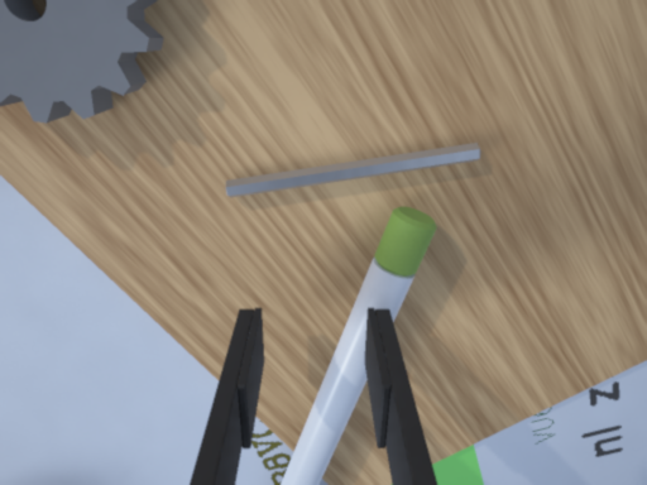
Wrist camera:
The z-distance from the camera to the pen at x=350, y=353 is 11 centimetres.
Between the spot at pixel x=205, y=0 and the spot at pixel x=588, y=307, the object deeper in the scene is the spot at pixel x=588, y=307.
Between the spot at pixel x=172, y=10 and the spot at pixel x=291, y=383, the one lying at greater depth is the spot at pixel x=291, y=383.
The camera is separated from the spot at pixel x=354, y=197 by 11 centimetres.
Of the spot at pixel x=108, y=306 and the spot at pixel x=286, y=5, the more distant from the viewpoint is the spot at pixel x=108, y=306.
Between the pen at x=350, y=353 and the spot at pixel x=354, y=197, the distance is 4 centimetres.
